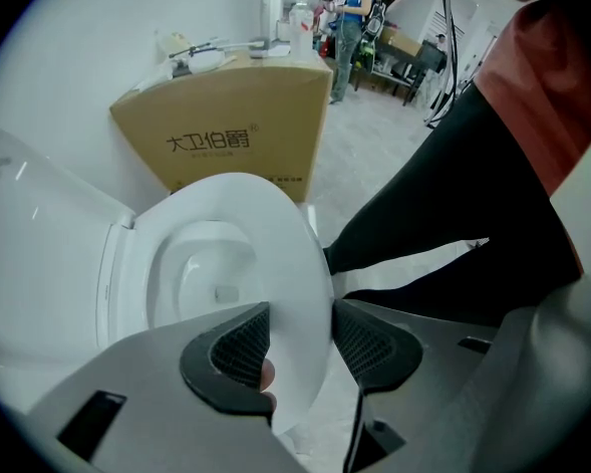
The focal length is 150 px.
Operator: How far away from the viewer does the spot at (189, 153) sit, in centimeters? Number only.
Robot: 46.3
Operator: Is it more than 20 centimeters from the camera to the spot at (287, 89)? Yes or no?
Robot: Yes.
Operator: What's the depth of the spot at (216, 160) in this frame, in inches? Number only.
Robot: 20.1
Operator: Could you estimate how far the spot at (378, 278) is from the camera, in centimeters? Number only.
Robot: 68.6
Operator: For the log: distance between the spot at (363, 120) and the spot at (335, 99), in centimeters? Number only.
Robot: 41.9
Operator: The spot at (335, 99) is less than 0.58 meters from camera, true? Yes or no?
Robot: No.
